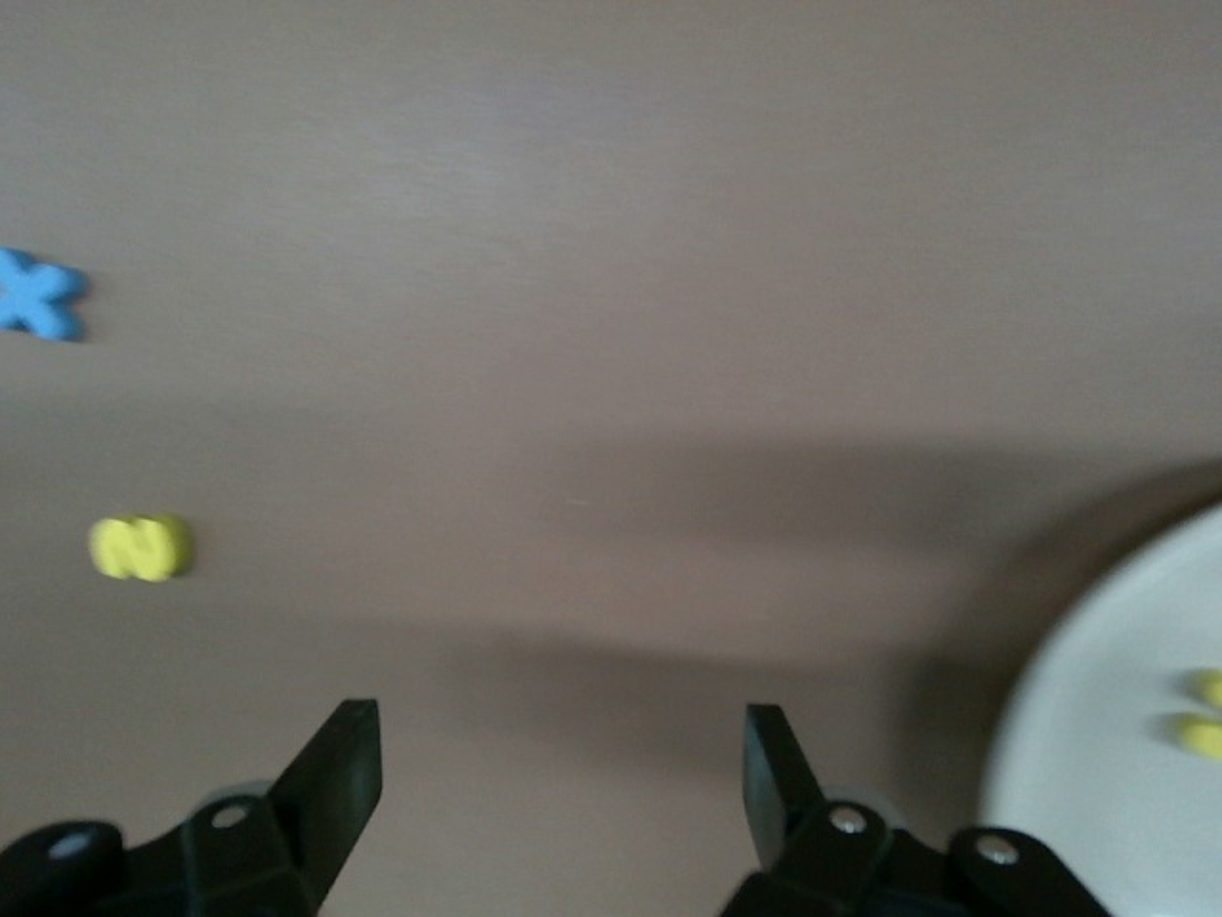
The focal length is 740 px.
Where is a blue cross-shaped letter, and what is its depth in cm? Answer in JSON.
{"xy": [35, 291], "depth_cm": 21.9}
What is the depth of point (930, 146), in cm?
19.5
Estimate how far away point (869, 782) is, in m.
0.227
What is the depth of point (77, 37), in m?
0.213
